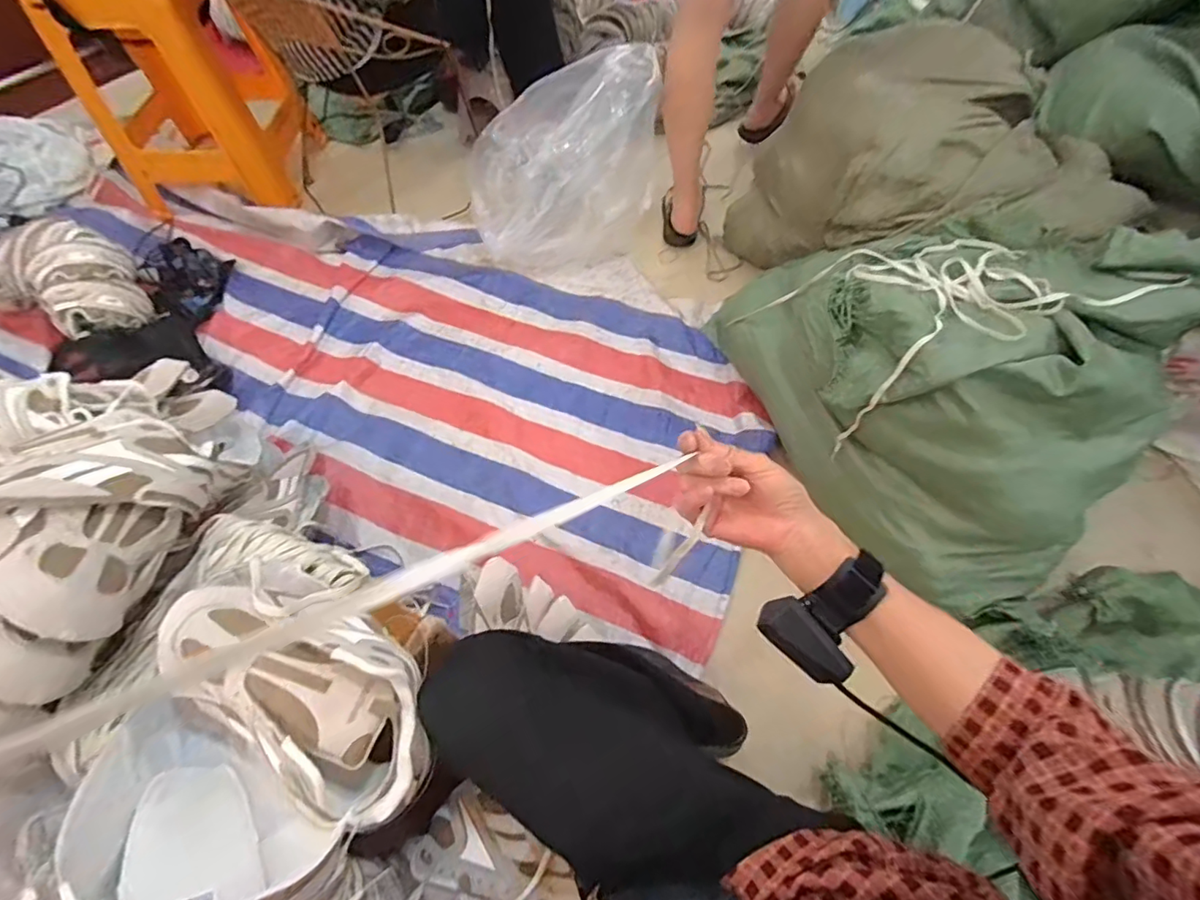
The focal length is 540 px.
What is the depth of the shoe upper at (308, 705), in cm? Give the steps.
Edge pixels: (186, 591), (414, 796)
Real span ≈ 25.6 cm
Span in pixels = √((414 − 186)² + (796 − 591)²) = 307 px
Distance = focal length × real span / span in pixels = 540 × 25.6 / 307 = 45.0 cm
